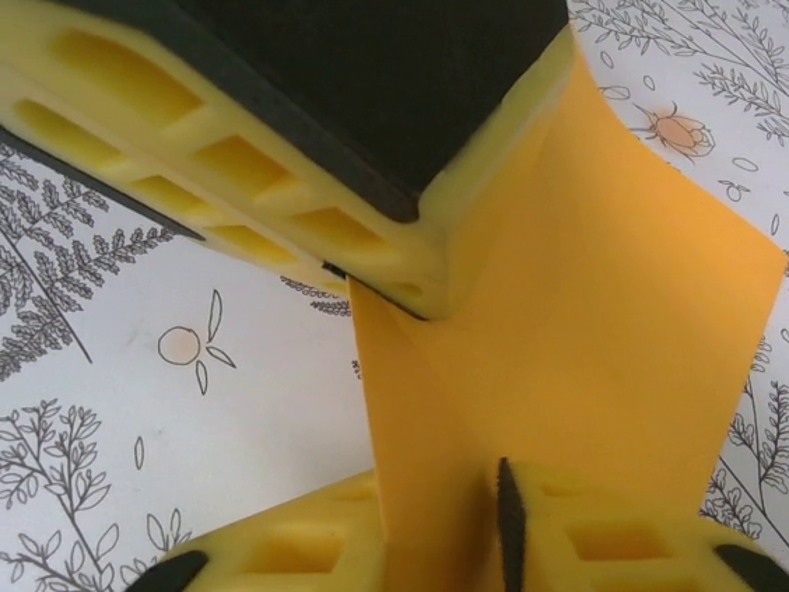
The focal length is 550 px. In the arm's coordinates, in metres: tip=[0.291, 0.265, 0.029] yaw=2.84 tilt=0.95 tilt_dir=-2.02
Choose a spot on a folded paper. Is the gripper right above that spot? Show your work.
Folded paper: pixel (616, 309)
Where the gripper would land: (458, 489)
Error right in the picture: about 0.040 m
Error up in the picture: about 0.042 m
Picture right, in the arm's axes = (cos(yaw), sin(yaw)) = (cos(2.84), sin(2.84)) = (-0.955, 0.297)
Picture up, in the arm's axes = (-sin(yaw), cos(yaw)) = (-0.297, -0.955)
Move = error right * picture right + error up * picture up = 0.040 * (-0.955, 0.297) + 0.042 * (-0.297, -0.955) = (-0.051, -0.028) m
New position = tip + move = (0.291, 0.265) + (-0.051, -0.028) = (0.240, 0.237) m
Length of the move = sqrt((-0.051)^2 + (-0.028)^2) = 0.058 m
Lined up (within 0.02 m)? 0.058 >= 0.02, so no
